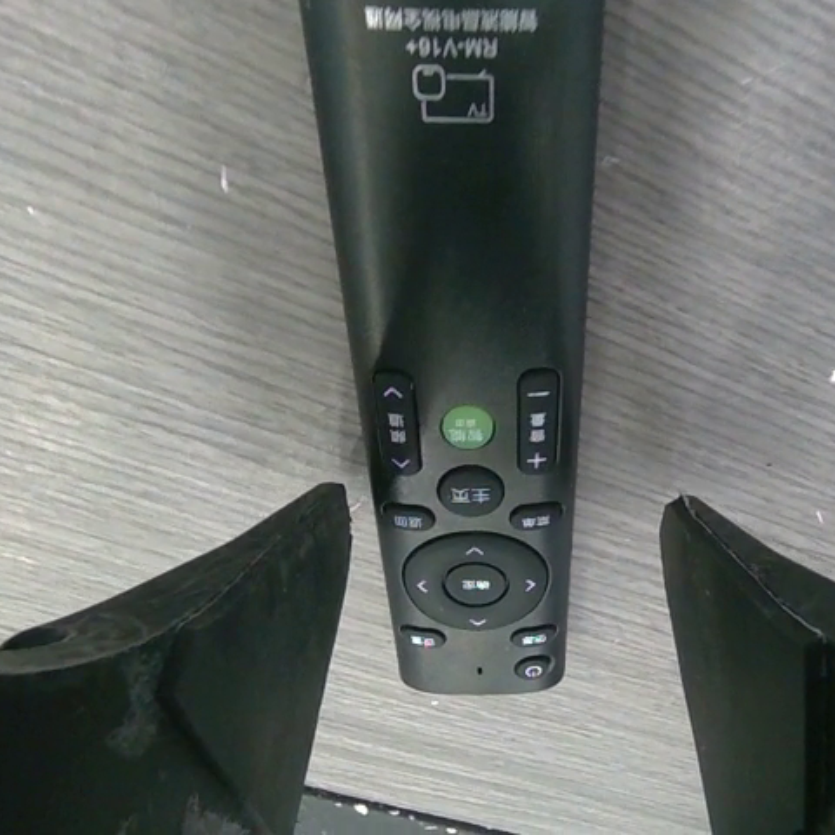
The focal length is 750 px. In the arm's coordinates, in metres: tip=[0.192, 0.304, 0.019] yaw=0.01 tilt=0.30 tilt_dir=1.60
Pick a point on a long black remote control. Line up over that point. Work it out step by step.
Long black remote control: pixel (456, 82)
Where the gripper would land: (503, 505)
Error right in the image ≈ -0.006 m
Error up in the image ≈ 0.080 m
Image right, in the arm's axes = (cos(yaw), sin(yaw)) = (cos(0.01), sin(0.01)) = (1.000, 0.010)
Image up, in the arm's axes = (-sin(yaw), cos(yaw)) = (-0.010, 1.000)
Move = error right * image right + error up * image up = -0.006 * (1.000, 0.010) + 0.080 * (-0.010, 1.000) = (-0.007, 0.080) m
Target = tip + move = (0.192, 0.304) + (-0.007, 0.080) = (0.185, 0.384) m
Distance to move = sqrt((-0.007)^2 + 0.080^2) = 0.080 m
Lined up already (within 0.02 m)? 0.080 >= 0.02, so no
